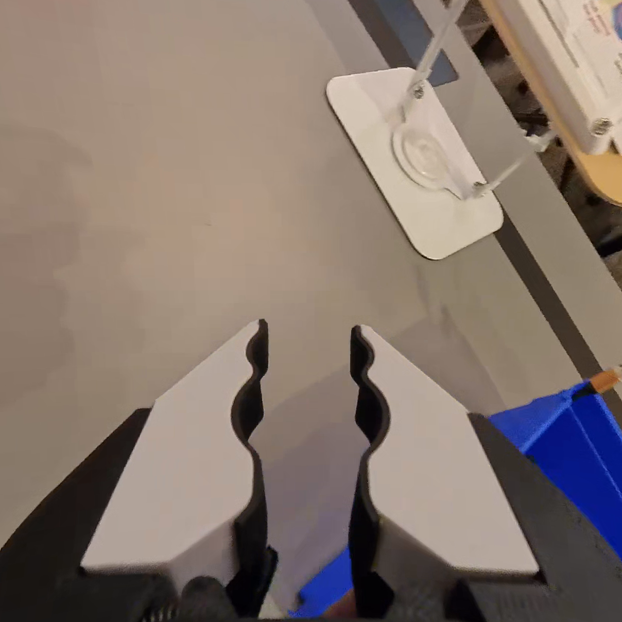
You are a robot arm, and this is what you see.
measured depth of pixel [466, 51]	64 centimetres
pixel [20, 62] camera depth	34 centimetres
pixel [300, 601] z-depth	28 centimetres
